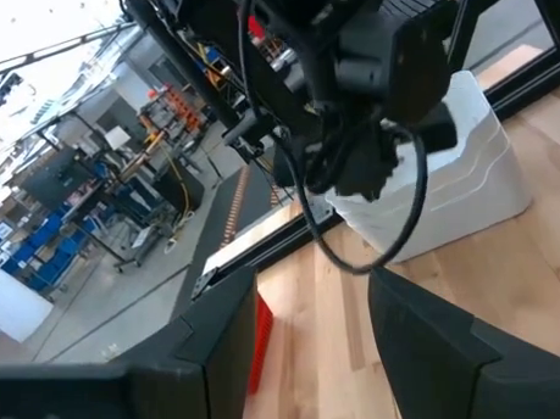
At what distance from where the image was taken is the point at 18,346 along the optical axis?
5.146 meters

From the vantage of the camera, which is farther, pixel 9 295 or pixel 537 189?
pixel 9 295

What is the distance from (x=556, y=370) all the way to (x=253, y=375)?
52.3 cm

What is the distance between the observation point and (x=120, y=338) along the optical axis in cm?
329.1

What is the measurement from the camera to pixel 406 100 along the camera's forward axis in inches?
11.08

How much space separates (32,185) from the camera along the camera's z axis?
4268 mm

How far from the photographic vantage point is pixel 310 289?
59.8 centimetres

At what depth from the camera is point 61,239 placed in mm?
4856

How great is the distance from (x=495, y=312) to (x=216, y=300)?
0.373 metres

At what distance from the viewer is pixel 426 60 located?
27.8 centimetres

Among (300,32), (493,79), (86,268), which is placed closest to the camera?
(300,32)

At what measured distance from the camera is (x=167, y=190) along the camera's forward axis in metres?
4.684

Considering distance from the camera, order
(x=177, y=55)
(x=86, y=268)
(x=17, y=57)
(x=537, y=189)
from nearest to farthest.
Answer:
(x=537, y=189)
(x=177, y=55)
(x=17, y=57)
(x=86, y=268)

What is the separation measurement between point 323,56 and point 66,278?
561.0cm

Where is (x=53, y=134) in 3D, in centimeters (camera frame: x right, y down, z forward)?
(-276.5, -91.4, 477.4)

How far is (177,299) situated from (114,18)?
3.709 m

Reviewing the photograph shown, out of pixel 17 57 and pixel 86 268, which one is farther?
pixel 86 268

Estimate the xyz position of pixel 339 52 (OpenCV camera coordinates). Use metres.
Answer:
(0.046, -0.120, 0.304)

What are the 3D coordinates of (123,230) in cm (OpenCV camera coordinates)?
(-196.8, 27.0, 495.3)

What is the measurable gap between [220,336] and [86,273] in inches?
224.44

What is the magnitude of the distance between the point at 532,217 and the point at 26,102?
17.919ft

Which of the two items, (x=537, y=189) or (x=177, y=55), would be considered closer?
(x=537, y=189)

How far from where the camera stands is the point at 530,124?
1.693 ft
